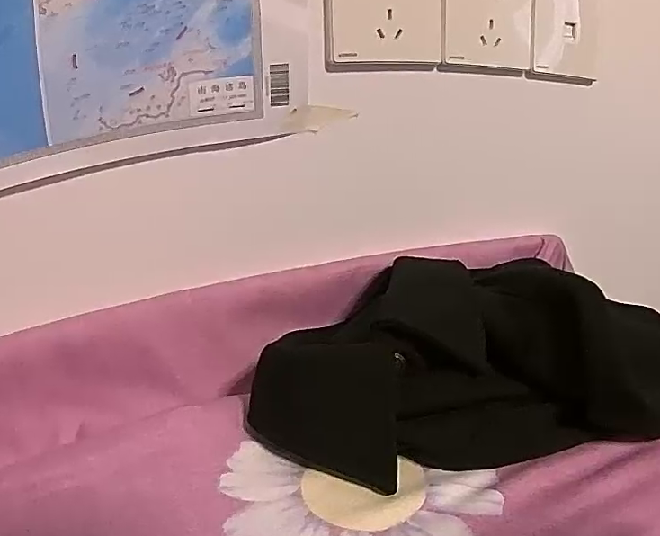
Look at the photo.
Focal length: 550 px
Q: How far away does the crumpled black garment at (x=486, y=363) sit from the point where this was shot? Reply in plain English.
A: Its depth is about 30.9 centimeters.
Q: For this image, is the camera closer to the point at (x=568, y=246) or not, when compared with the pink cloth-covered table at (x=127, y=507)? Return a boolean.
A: False
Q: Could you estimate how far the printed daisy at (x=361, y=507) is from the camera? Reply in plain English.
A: I'd say 25.1 centimeters.
